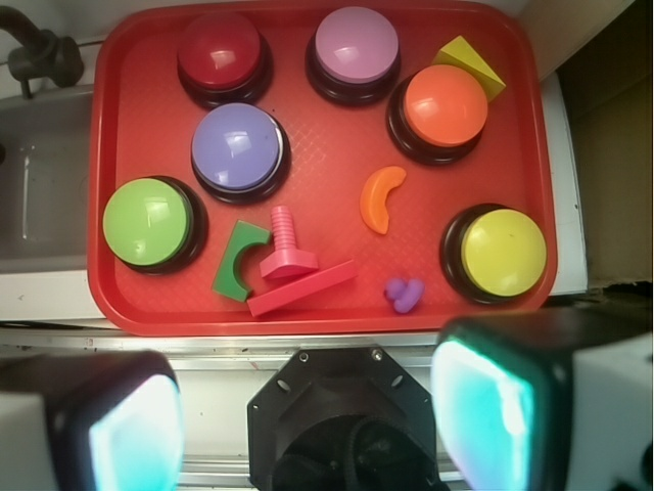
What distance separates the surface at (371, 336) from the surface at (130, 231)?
220 millimetres
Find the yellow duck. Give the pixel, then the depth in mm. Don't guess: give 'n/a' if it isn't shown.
n/a
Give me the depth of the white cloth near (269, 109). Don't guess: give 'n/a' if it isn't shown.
n/a
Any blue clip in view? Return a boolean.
false
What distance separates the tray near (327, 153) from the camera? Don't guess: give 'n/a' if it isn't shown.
305 millimetres
